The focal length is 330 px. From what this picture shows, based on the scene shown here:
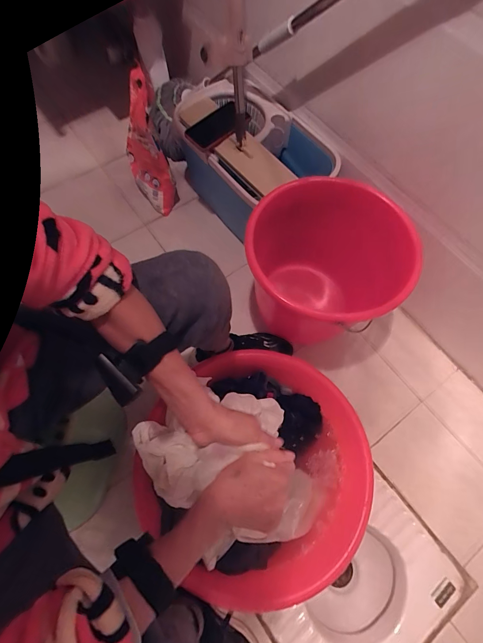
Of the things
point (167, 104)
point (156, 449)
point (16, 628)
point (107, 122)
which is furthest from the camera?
point (107, 122)

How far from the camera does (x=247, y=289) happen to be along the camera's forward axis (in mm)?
958

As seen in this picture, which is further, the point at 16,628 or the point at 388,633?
the point at 388,633

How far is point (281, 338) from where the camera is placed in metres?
0.884

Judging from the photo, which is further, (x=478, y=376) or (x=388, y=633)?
(x=478, y=376)

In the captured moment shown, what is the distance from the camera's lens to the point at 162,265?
0.425m

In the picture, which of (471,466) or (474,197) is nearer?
(474,197)

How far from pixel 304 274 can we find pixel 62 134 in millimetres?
1030

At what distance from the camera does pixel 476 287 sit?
2.546 ft

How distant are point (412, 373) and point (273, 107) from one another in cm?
82.9

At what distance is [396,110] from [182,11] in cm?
77.3

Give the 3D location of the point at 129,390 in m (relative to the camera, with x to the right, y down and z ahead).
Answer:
(-0.138, 0.085, 0.405)

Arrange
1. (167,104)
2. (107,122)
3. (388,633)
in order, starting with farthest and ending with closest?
1. (107,122)
2. (167,104)
3. (388,633)

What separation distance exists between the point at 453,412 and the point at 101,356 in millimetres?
903

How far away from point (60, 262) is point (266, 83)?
2.912ft

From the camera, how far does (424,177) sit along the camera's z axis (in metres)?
0.741

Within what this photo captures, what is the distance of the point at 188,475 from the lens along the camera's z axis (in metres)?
0.609

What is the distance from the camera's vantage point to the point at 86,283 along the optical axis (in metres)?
0.346

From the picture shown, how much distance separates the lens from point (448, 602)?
0.736 meters

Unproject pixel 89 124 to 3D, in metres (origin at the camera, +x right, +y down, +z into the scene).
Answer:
(-0.565, -0.735, 1.222)

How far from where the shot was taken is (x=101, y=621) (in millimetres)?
279

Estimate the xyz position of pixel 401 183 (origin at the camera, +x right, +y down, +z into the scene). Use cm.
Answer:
(37.8, -32.7, 77.6)

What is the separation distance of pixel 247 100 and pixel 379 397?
90.4cm
